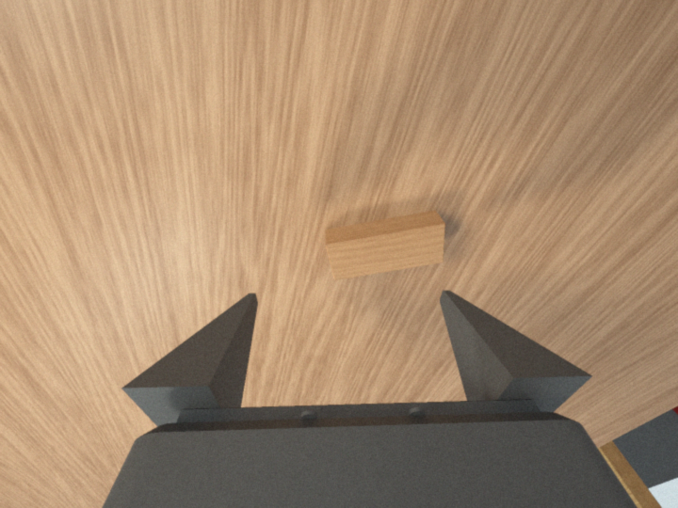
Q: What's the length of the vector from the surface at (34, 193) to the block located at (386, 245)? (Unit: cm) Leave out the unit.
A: 18.9
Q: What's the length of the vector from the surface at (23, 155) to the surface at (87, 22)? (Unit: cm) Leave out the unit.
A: 7.5
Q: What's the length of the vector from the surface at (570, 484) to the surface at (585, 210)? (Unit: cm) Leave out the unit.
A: 15.5
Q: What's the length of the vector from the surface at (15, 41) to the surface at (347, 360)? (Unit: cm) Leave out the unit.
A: 26.3
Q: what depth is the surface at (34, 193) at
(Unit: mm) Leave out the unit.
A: 144
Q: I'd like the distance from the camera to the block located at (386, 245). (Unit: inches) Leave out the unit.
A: 6.0
